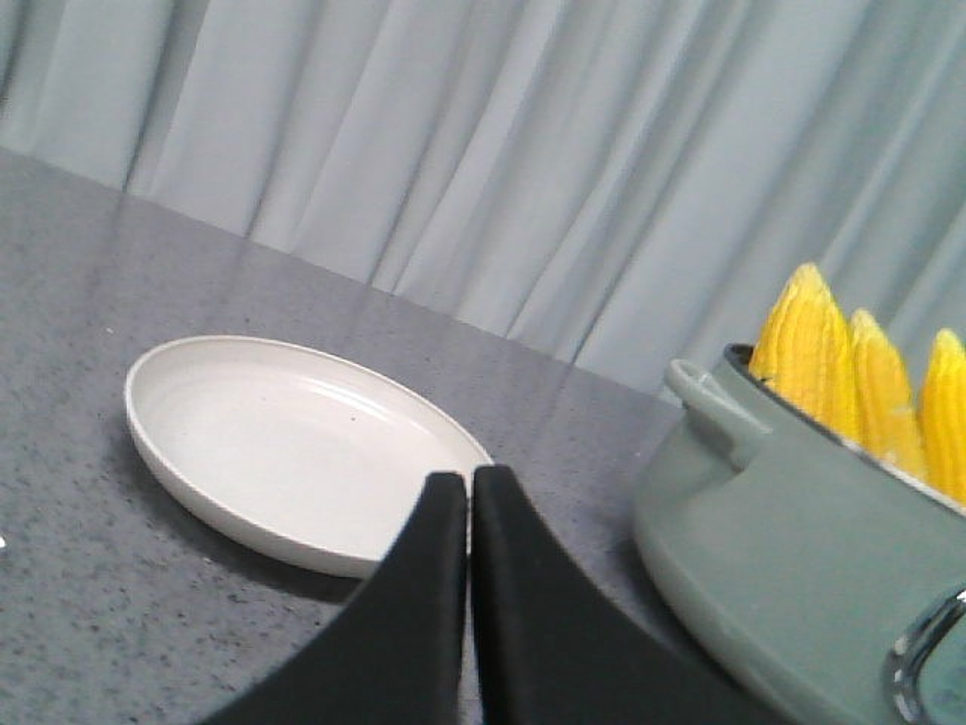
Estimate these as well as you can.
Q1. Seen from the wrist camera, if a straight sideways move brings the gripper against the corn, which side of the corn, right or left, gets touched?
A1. Left

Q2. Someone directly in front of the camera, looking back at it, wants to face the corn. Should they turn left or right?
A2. Left

